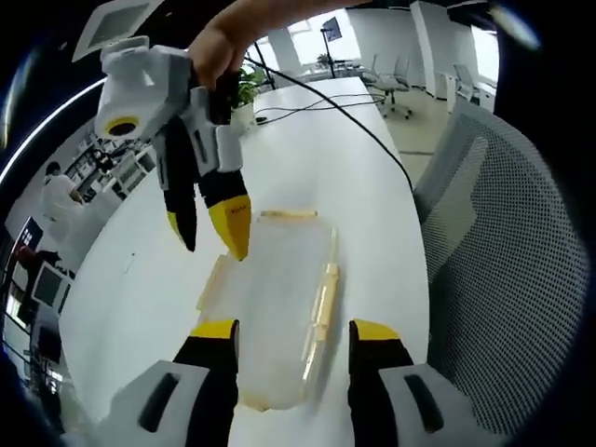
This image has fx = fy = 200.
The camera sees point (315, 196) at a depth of 31.9 cm.
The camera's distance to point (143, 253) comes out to 35.5 cm.
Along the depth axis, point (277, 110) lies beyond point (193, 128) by 69.9 cm.
